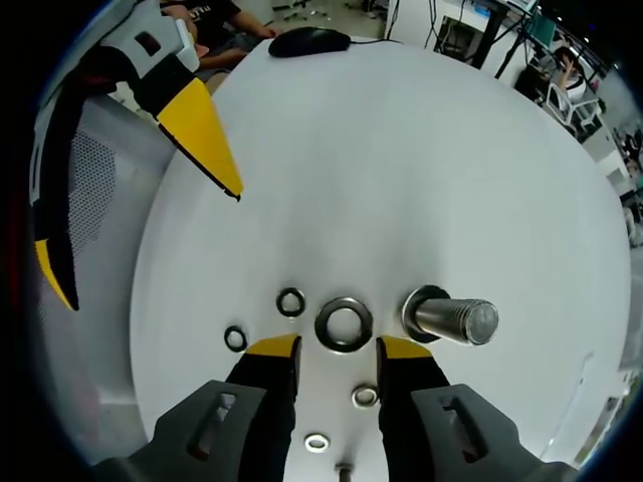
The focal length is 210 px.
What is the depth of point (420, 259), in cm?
13.0
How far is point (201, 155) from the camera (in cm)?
6.0
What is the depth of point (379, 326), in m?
0.12
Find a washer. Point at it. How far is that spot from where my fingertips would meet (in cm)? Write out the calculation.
Where the fingertips would meet: at (334, 342), depth ≈ 12.5 cm
Washer: at (340, 303), depth ≈ 12.5 cm
Ahead = object depth - fingertip depth = 12.5 - 12.5 = 0.0 cm
Right of the fingertips ≈ 0.3 cm
Down from the fingertips ≈ -2.6 cm
Distance = √(ahead² + right² + down²) = √(0.0² + 0.3² + (-2.6)²) = 2.6 cm
